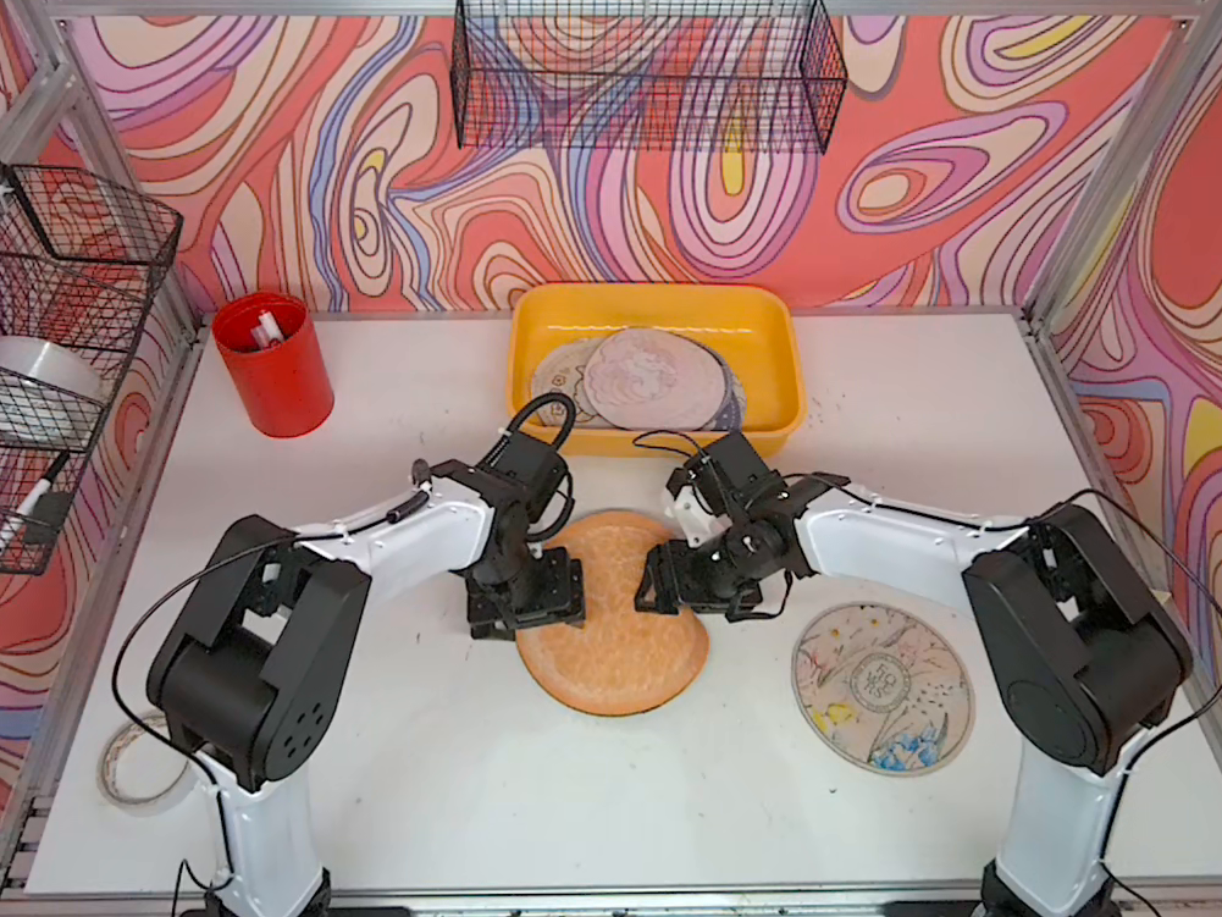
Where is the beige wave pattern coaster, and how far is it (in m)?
(878, 686), 0.898 m
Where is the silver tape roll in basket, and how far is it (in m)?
(23, 391), 0.709 m
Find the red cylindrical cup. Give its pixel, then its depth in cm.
(272, 346), 101.7 cm
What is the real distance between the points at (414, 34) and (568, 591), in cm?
61.5
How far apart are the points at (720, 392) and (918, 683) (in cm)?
40.0
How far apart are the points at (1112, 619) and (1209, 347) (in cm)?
56.5
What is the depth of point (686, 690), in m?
0.886
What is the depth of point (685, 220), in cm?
116.1
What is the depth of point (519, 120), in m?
1.041
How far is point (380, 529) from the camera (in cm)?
58.3
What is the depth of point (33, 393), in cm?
71.1
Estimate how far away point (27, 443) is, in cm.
76.9
